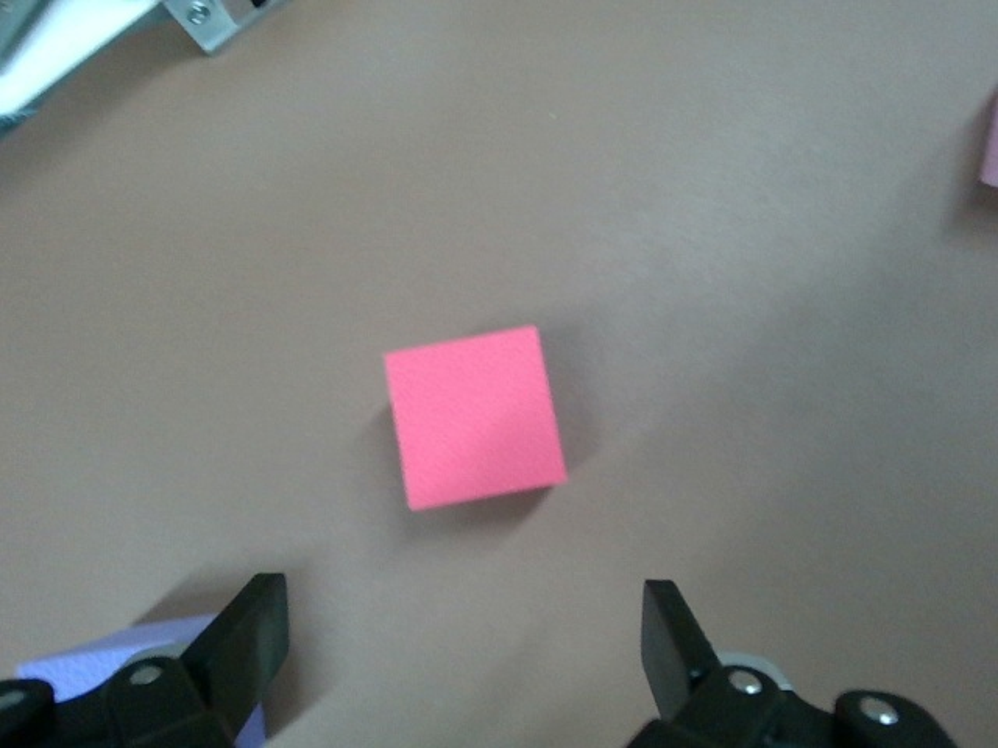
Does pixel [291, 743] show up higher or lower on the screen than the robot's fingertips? lower
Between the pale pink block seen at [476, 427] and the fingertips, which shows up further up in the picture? the pale pink block seen at [476, 427]
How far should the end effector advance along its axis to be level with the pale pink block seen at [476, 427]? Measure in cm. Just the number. 6.0
